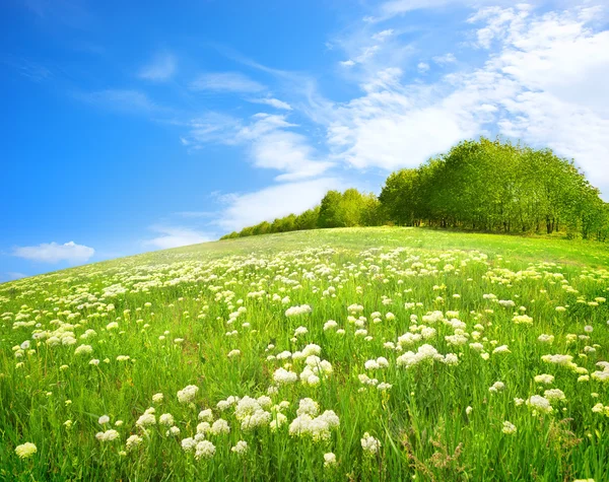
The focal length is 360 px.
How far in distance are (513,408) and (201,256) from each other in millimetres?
22485

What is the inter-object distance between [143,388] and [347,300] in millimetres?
3548

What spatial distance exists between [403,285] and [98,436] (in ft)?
20.0

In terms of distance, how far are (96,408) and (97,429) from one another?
0.29 metres

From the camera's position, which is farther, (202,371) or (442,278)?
(442,278)

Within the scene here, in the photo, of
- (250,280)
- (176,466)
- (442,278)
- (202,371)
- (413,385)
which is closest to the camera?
(176,466)

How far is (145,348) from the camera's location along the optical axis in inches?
202

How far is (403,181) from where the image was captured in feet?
216

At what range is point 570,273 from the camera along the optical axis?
10.3 m

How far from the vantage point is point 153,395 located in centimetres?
353

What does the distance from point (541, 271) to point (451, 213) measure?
48890mm

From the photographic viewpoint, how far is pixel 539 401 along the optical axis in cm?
263

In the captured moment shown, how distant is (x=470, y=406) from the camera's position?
2957 mm

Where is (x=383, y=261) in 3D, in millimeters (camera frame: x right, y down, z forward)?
(2546, 657, 11562)

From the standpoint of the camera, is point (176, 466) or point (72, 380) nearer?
point (176, 466)

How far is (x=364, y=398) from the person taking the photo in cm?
300

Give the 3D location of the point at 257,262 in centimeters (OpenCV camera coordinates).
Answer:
(-177, 80, 1338)

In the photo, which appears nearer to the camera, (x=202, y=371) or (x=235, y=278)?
(x=202, y=371)

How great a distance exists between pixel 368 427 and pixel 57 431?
8.46ft

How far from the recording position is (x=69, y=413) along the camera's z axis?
11.1ft

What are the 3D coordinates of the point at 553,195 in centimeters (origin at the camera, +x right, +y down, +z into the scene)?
(2995, -549, 4294)

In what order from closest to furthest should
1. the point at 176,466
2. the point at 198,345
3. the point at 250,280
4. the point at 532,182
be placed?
the point at 176,466 < the point at 198,345 < the point at 250,280 < the point at 532,182

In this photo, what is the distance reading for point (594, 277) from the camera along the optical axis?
9.41 metres
